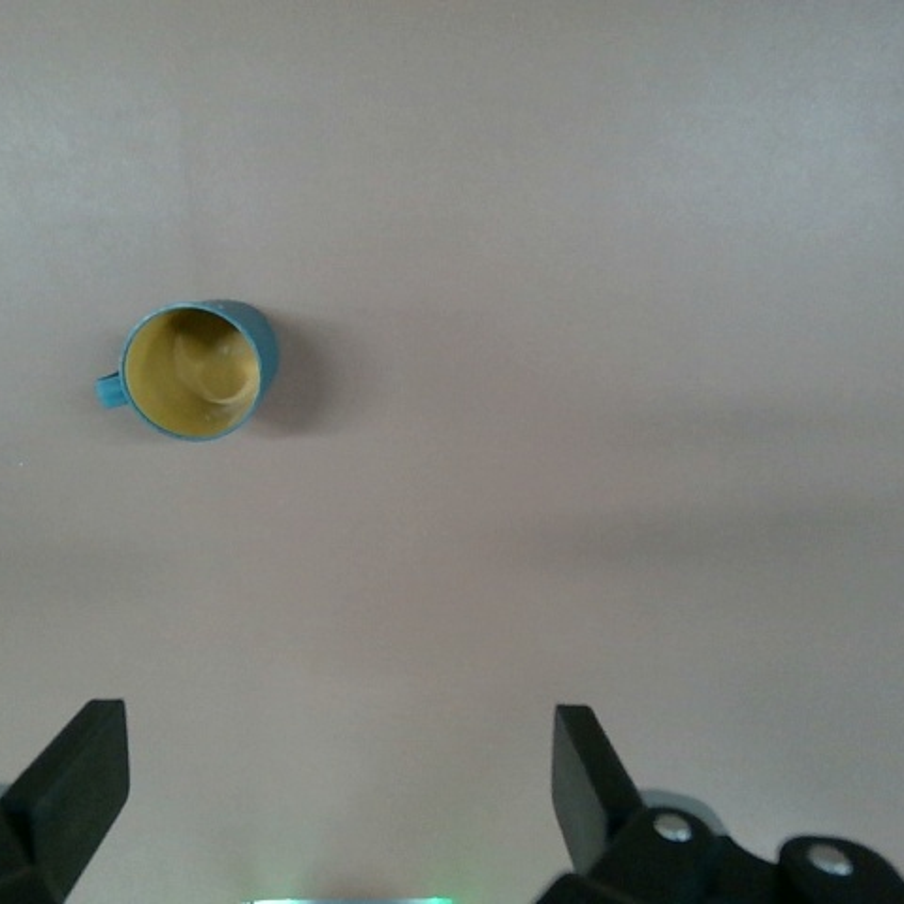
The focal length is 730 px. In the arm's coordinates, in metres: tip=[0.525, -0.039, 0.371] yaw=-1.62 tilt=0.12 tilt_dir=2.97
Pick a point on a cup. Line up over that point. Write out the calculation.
Cup: pixel (196, 358)
Spot straight below the gripper: (383, 414)
Error right in the picture ≈ -0.132 m
Error up in the picture ≈ 0.043 m
Picture right, in the arm's axes = (cos(yaw), sin(yaw)) = (cos(-1.62), sin(-1.62)) = (-0.049, -0.999)
Picture up, in the arm's axes = (-sin(yaw), cos(yaw)) = (0.999, -0.049)
Move = error right · picture right + error up · picture up = -0.132 · (-0.049, -0.999) + 0.043 · (0.999, -0.049) = (0.049, 0.130) m
Goal = tip + move = (0.525, -0.039) + (0.049, 0.130) = (0.574, 0.091) m
Length of the move = √(0.049² + 0.130²) = 0.139 m
Lined up to begin with (within 0.02 m)? 0.139 ≥ 0.02, so no
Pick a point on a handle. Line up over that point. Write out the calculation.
Handle: pixel (110, 387)
Spot straight below the gripper: (383, 414)
Error right in the picture ≈ -0.170 m
Error up in the picture ≈ 0.032 m
Picture right, in the arm's axes = (cos(yaw), sin(yaw)) = (cos(-1.62), sin(-1.62)) = (-0.049, -0.999)
Picture up, in the arm's axes = (-sin(yaw), cos(yaw)) = (0.999, -0.049)
Move = error right · picture right + error up · picture up = -0.170 · (-0.049, -0.999) + 0.032 · (0.999, -0.049) = (0.040, 0.168) m
Goal = tip + move = (0.525, -0.039) + (0.040, 0.168) = (0.565, 0.129) m
Length of the move = √(0.040² + 0.168²) = 0.173 m
Lined up to begin with (within 0.02 m)? 0.173 ≥ 0.02, so no
